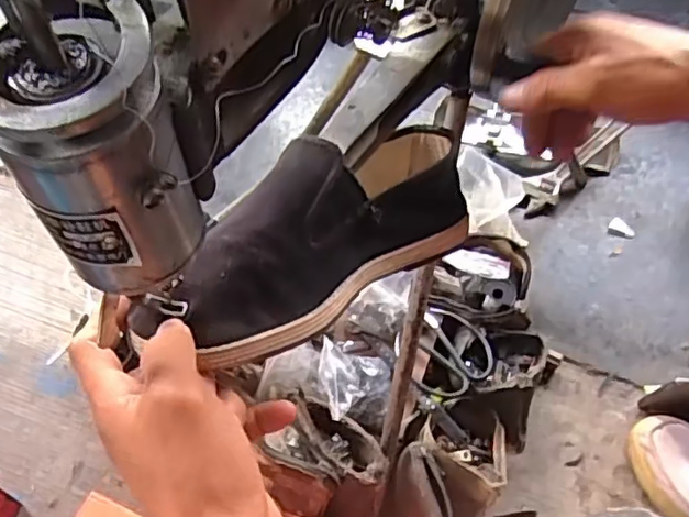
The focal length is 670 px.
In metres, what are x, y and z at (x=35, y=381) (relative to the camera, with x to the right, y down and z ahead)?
(-0.373, 0.148, 0.774)

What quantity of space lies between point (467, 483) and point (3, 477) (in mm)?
500

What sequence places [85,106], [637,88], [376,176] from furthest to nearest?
[376,176] → [637,88] → [85,106]

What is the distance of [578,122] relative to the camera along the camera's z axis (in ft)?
1.503

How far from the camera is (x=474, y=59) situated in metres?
0.488

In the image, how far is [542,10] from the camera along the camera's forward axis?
1.612ft

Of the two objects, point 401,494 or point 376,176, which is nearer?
point 376,176

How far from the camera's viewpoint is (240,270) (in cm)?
35.0

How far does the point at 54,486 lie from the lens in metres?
0.704

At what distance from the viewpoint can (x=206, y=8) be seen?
23.0 cm

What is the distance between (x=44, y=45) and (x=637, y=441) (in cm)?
71.6

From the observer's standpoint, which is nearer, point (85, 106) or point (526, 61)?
point (85, 106)

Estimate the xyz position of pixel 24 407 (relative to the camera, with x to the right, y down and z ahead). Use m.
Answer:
(-0.378, 0.176, 0.756)

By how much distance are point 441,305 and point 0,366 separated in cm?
53.2

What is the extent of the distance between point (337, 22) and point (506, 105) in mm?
199

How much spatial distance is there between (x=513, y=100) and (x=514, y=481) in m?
0.449

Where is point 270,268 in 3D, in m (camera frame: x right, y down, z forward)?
(-0.040, 0.006, 0.359)

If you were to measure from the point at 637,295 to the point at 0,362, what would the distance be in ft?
2.571

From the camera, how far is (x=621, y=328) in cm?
82.3

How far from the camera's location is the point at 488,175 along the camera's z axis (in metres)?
0.865

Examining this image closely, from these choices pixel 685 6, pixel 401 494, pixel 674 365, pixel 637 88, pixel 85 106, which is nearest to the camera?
pixel 85 106

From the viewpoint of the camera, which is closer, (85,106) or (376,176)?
(85,106)

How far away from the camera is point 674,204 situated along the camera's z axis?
3.030 feet
